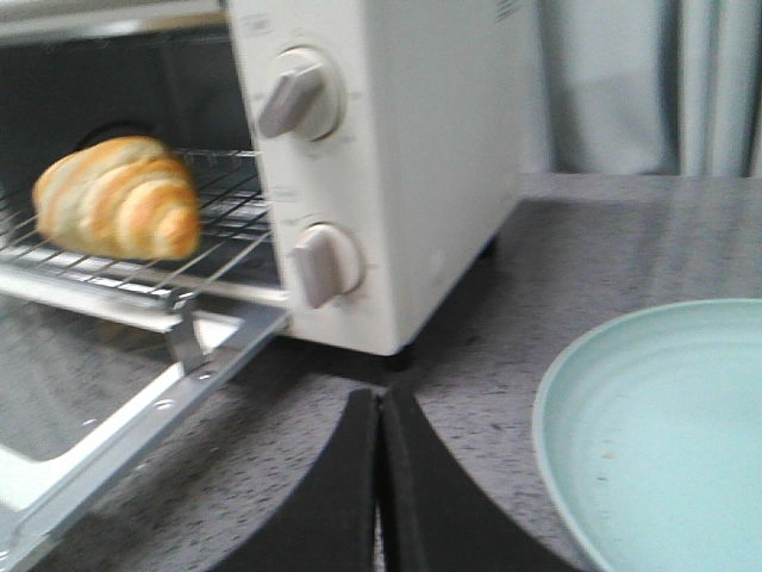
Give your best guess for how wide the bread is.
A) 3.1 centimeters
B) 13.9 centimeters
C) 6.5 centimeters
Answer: C) 6.5 centimeters
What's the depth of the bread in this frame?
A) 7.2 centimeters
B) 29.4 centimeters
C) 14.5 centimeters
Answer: B) 29.4 centimeters
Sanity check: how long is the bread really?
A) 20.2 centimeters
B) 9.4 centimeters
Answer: B) 9.4 centimeters
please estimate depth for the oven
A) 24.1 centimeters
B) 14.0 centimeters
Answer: A) 24.1 centimeters
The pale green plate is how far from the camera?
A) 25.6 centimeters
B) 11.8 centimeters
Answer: A) 25.6 centimeters
